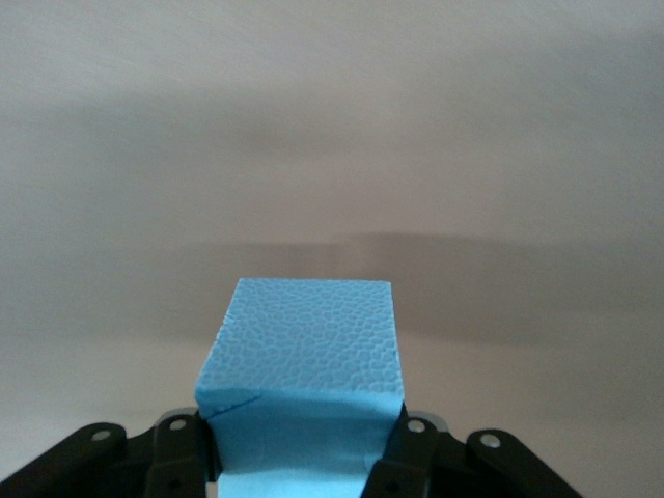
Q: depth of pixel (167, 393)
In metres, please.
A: 0.279m
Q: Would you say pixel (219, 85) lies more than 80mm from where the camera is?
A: yes
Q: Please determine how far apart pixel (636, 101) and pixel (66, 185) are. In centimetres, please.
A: 27.8cm
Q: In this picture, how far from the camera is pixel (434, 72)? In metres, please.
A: 0.172m
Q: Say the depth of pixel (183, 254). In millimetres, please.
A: 227mm
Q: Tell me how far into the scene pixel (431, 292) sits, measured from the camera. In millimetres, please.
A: 219mm
